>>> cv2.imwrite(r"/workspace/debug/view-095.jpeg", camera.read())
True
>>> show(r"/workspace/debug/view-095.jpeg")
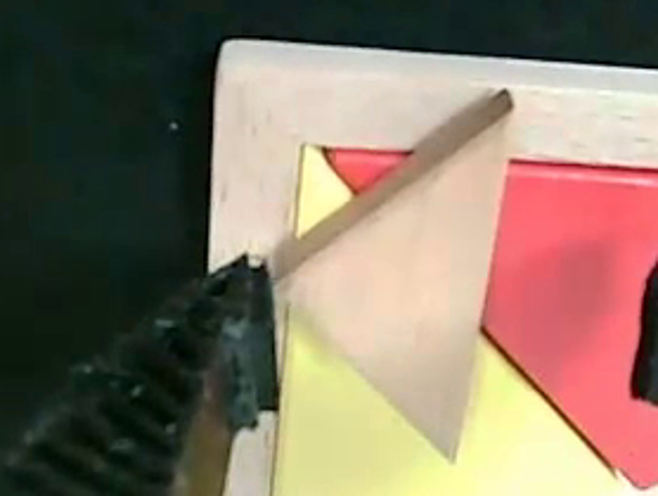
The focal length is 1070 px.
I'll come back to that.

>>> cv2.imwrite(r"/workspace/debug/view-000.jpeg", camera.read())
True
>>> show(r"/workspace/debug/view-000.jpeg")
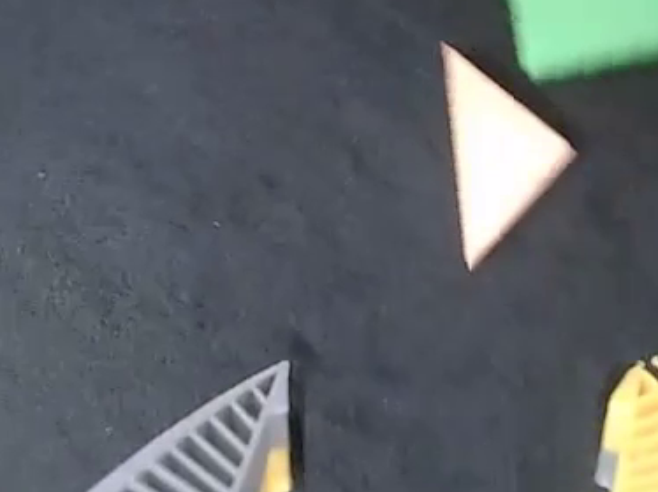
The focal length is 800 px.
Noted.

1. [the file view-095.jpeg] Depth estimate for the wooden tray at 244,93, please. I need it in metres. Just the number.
0.125
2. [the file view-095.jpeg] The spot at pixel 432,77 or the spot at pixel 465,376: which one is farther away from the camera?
spot at pixel 465,376
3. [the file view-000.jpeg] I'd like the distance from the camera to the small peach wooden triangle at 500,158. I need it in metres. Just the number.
0.183
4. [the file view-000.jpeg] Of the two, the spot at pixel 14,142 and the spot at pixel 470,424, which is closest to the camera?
spot at pixel 470,424
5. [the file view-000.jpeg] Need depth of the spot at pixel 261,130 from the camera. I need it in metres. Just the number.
0.205
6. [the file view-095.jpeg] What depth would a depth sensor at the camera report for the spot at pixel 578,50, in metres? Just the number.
0.129
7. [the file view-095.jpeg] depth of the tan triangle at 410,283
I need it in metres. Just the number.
0.137
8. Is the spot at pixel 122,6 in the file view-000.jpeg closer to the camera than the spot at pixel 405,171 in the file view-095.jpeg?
No.
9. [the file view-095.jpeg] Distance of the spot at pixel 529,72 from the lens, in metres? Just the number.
0.127
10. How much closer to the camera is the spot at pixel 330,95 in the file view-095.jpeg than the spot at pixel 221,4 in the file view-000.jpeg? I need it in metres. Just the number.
0.079
